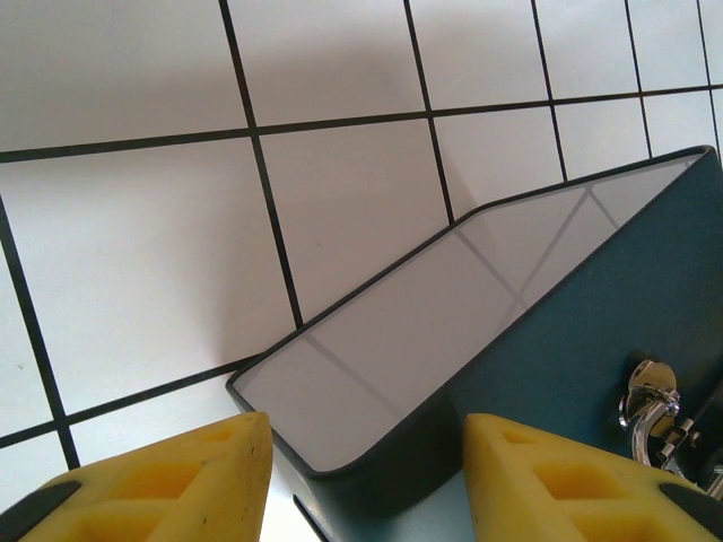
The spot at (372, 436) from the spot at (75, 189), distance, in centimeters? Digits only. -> 15.2
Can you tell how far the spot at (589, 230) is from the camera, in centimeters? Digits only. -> 13.3
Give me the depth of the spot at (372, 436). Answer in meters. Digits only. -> 0.092
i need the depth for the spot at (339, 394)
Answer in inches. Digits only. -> 4.7
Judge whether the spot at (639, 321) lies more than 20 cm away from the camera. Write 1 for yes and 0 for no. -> 0
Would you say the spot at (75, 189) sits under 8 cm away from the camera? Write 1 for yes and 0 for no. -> 0
